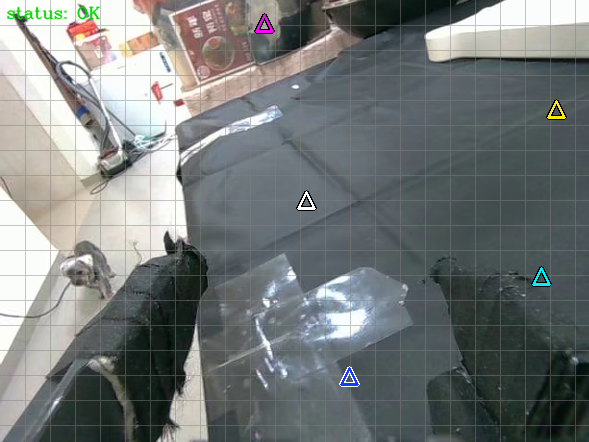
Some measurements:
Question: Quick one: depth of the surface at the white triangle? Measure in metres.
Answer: 0.330

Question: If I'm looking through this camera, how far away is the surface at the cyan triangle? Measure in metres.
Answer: 0.189

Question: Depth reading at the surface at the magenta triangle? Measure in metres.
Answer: 1.015

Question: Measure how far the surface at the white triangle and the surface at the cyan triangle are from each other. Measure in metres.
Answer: 0.188

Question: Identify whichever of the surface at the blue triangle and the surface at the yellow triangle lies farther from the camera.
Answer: surface at the yellow triangle

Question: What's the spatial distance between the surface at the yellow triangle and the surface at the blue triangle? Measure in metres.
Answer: 0.300

